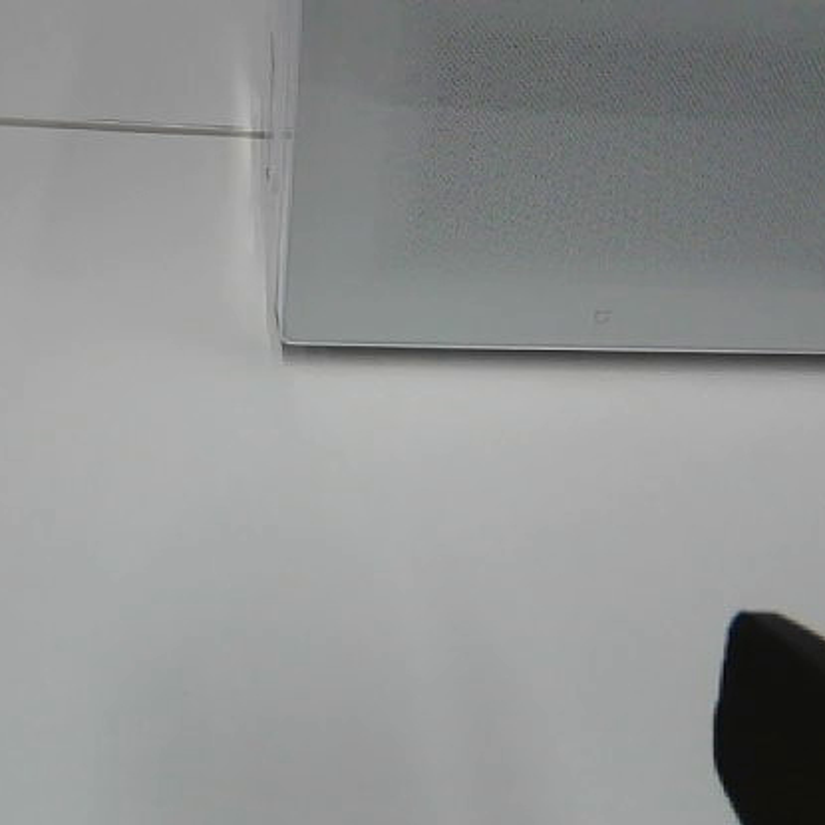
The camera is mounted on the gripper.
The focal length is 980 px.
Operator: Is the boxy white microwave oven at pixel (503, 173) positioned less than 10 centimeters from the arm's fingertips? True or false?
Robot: false
